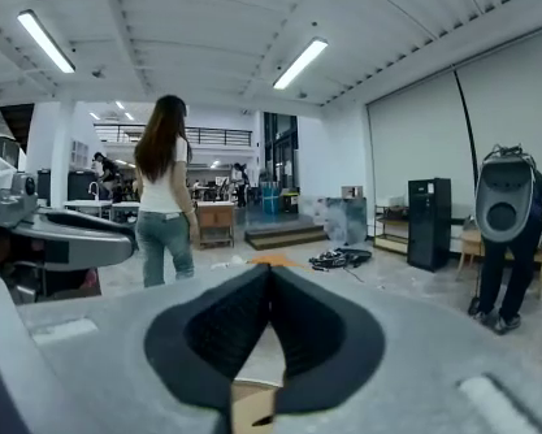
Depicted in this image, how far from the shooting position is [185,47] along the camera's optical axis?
188.3cm

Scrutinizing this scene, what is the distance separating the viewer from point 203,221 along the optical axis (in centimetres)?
342.2

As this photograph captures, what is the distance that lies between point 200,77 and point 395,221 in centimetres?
409.9

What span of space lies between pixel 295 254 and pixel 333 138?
275.1 centimetres

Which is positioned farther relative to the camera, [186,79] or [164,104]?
[186,79]

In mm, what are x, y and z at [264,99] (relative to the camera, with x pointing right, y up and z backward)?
(-133, 2478, -3657)

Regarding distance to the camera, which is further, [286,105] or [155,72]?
[286,105]

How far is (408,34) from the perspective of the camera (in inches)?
60.76

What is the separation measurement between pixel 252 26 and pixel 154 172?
2.124 metres

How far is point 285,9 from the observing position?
4.468ft

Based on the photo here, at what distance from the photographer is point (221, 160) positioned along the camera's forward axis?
23.338ft

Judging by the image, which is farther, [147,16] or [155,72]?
[155,72]

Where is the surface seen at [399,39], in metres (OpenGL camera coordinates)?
(1.828, 2.277, -1.678)

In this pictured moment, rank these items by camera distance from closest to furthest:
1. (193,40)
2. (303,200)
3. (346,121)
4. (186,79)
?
(193,40)
(186,79)
(346,121)
(303,200)

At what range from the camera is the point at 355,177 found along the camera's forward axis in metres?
3.755

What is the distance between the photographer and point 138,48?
172.1 centimetres

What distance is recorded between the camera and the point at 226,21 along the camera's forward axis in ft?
4.919

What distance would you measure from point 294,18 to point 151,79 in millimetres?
2711

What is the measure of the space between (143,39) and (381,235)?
4.677 metres

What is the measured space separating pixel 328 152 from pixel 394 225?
2.313 metres

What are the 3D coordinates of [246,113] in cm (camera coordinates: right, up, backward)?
(-97.1, 397.5, -685.0)

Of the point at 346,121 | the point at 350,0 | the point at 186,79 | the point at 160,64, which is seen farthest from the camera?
the point at 346,121

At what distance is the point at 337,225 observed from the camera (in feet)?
12.020
